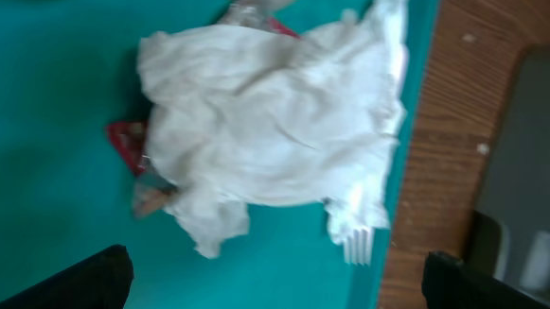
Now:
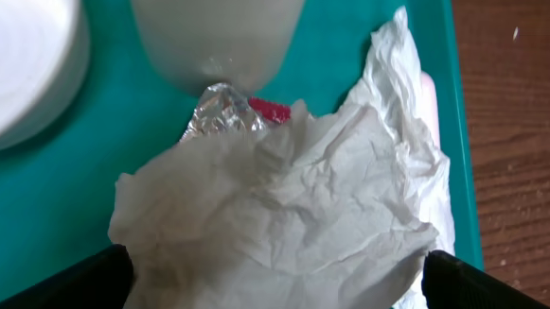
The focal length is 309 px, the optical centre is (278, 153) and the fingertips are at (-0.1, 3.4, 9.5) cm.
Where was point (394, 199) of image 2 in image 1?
[378, 113]
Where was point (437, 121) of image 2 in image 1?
[403, 80]
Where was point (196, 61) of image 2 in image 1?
out of view
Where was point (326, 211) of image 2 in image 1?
[335, 98]
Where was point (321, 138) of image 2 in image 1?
[347, 45]
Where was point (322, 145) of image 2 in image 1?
[344, 51]
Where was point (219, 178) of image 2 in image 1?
[250, 59]
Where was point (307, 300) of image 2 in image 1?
[299, 162]
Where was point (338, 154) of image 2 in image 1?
[355, 60]
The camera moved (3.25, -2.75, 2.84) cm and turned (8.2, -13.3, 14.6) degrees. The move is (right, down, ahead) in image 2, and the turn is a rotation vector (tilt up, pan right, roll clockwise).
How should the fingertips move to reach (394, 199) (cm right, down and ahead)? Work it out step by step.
Match in image 1: (378, 113)
Lens distortion: small
With the camera's turn undone = (378, 113) rotated by (-8.2, 13.3, -14.6) degrees = (453, 120)
Disparity in y = 120 - 199 = -79 px
Pixels from centre = 120 - 153 = -33 px
Depth = (focal length × move down - pixels from centre × move ahead) / disparity = (309 × (-2.75) - (-33) × 2.84) / (-79) = (-849.75 - (-93.72)) / (-79) = -756.03 / (-79) = 9.6 cm
Right of the camera = (x - centre x) × depth / focal length = (394 - 278) × 9.6 / 309 = 3.6 cm
Down from the camera = (y - centre y) × depth / focal length = (199 - 153) × 9.6 / 309 = 1.4 cm
Offset = (right, down, depth) - fingertips = (3.6, 1.4, 9.6) - (-0.1, 3.4, 9.5) = (3.7, -2.0, 0.1) cm
Between the fingers? maybe
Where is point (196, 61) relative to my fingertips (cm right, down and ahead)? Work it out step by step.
Match in image 1: out of view, so can't triangulate
Depth by eye ≈ 11.6 cm
Right of the camera = (x - centre x) × depth / focal length = (196 - 278) × 11.6 / 309 = -3.1 cm
Down from the camera = (y - centre y) × depth / focal length = (61 - 153) × 11.6 / 309 = -3.5 cm
Offset = (right, down, depth) - fingertips = (-3.1, -3.5, 11.6) - (-0.1, 3.4, 9.5) = (-3.0, -6.9, 2.1) cm
Between the fingers? no
